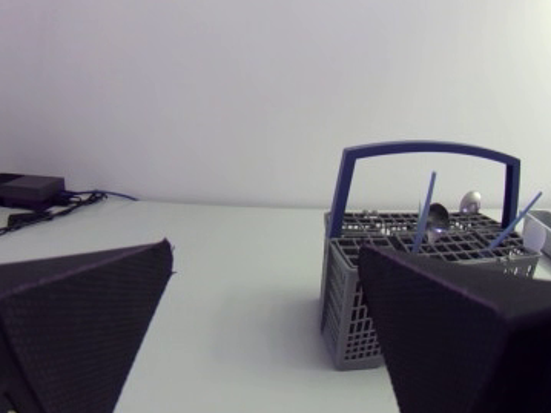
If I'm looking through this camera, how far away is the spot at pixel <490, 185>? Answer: 81.2 centimeters.
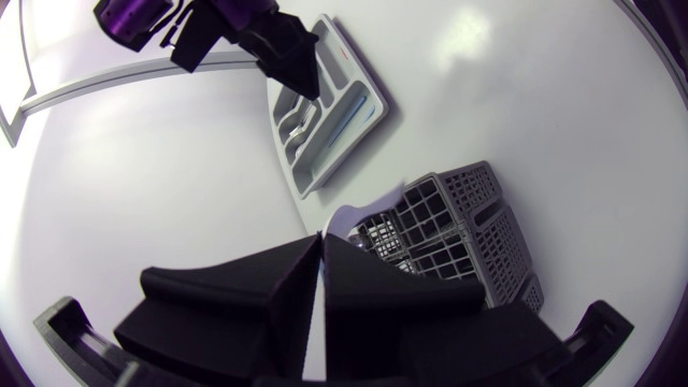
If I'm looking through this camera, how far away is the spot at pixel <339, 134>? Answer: 51.5 centimeters.
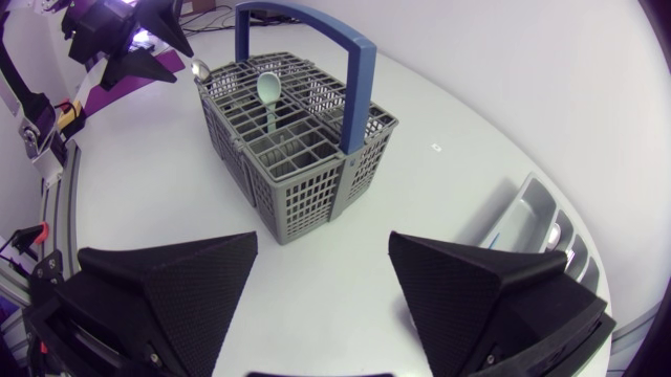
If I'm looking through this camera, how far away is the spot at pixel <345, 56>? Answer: 63.4 centimeters.
